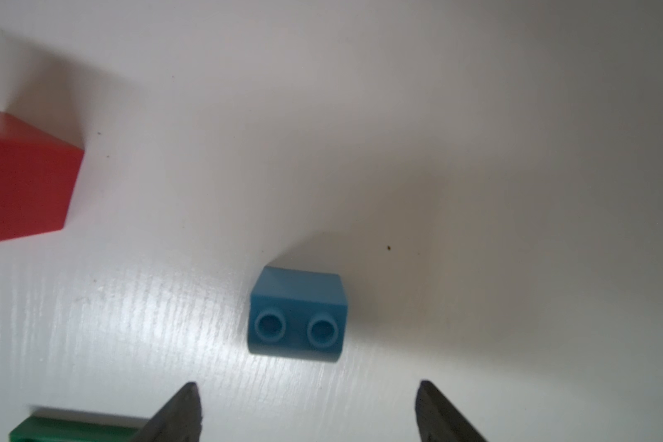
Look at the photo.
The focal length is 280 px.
Operator: Can you tell me how I should move the hand, sideways, vertically and forward or back, to get to the blue brick? No need to be exact. Write numbers in words.
Robot: Left: one centimetre; up: three centimetres; forward: one centimetre.
